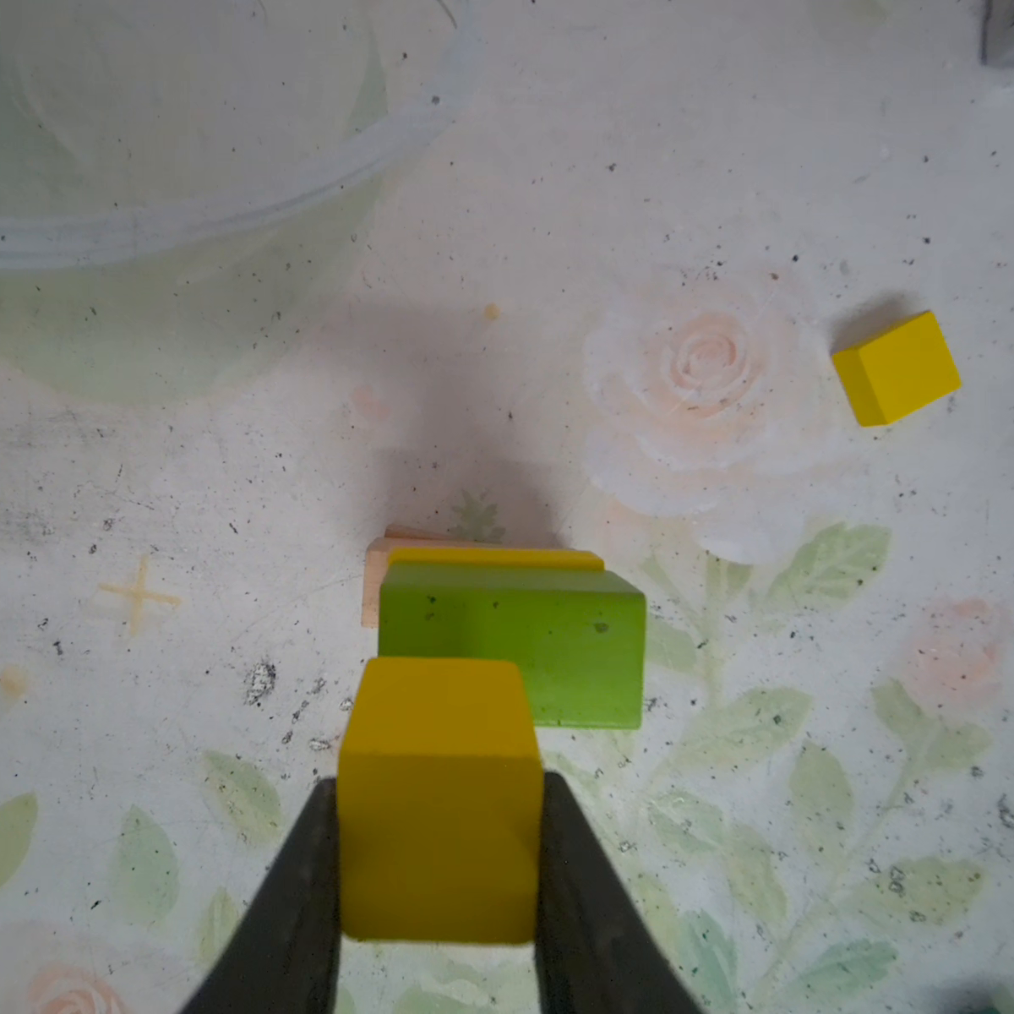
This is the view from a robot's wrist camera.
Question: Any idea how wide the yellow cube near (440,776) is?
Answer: 1.2 inches.

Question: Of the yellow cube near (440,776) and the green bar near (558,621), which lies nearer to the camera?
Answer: The yellow cube.

